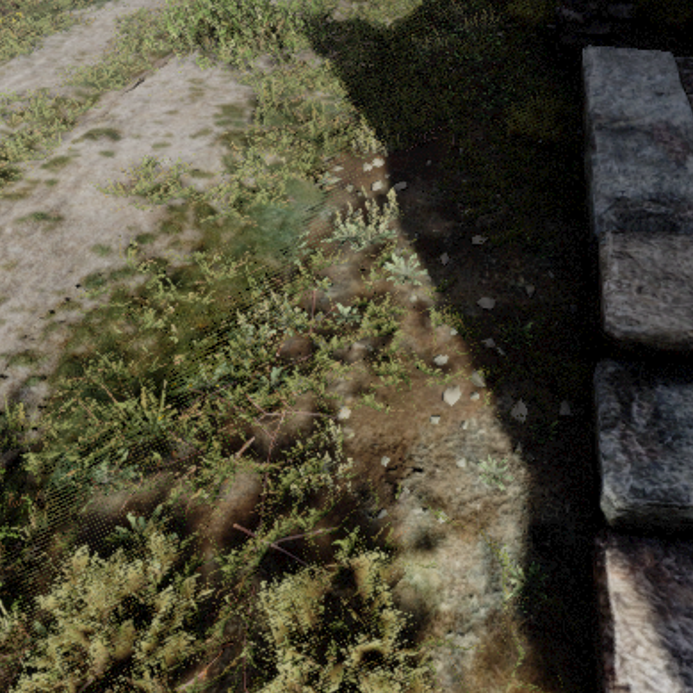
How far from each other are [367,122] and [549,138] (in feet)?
5.45

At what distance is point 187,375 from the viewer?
3543 millimetres

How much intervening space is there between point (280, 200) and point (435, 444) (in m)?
2.21

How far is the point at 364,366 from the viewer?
3531 millimetres

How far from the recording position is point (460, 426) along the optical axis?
126 inches

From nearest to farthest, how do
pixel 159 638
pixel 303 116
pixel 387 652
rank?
1. pixel 387 652
2. pixel 159 638
3. pixel 303 116

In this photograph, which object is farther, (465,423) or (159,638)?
(465,423)

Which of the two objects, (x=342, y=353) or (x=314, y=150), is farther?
(x=314, y=150)

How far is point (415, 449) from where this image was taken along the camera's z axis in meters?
3.16

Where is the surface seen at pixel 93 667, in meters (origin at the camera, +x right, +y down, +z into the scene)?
(-1.00, 1.28, 2.76)

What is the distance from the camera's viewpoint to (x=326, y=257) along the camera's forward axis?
13.2ft

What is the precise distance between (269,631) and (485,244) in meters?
2.62

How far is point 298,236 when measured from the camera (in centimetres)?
417

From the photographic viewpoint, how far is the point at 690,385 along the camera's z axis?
2.50 m

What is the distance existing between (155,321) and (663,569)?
3037 mm

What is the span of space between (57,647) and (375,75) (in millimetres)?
4937

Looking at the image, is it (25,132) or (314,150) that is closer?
(314,150)

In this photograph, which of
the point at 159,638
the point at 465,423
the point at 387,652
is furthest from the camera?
the point at 465,423

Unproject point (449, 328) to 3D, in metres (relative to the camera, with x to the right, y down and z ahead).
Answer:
(0.67, -0.13, 3.60)

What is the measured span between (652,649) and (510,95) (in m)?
4.64

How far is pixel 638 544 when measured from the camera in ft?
7.74

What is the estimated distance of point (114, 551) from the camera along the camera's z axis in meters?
3.12

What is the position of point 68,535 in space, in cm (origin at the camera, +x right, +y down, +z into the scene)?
(-132, 88, 321)
